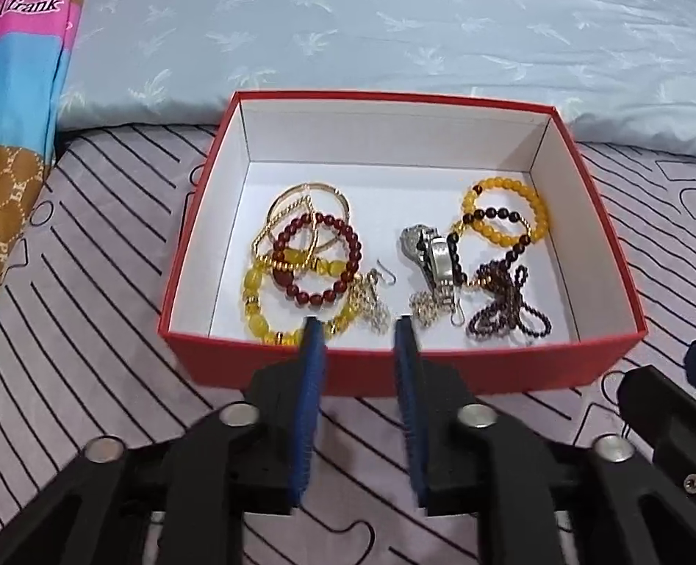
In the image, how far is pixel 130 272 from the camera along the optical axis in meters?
0.271

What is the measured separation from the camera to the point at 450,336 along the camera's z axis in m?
0.256

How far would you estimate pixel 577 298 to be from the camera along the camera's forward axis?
25.7 cm

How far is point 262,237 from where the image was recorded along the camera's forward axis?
28.4 cm

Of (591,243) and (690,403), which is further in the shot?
(591,243)

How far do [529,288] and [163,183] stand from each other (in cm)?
26.9

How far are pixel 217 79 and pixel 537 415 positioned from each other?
336mm

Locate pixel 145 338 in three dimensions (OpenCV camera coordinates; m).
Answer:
(-0.119, 0.036, 0.248)

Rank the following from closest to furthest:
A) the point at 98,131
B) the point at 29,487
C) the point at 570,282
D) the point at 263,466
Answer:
the point at 263,466 → the point at 29,487 → the point at 570,282 → the point at 98,131

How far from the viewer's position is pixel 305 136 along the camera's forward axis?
309mm

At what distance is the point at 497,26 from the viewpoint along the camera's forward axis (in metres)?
0.408

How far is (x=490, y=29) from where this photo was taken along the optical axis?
40.3cm

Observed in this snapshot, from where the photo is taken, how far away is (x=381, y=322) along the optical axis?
260 mm

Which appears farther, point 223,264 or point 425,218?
point 425,218

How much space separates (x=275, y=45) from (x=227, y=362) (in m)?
0.297

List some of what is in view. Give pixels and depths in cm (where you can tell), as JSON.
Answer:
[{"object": "dark red bead bracelet", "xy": [317, 260]}, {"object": "yellow bead bracelet", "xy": [539, 213]}, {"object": "silver watch", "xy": [431, 256], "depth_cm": 26.6}]

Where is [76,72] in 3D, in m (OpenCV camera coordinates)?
(-0.262, -0.188, 0.340)

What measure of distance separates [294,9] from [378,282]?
31.9 cm
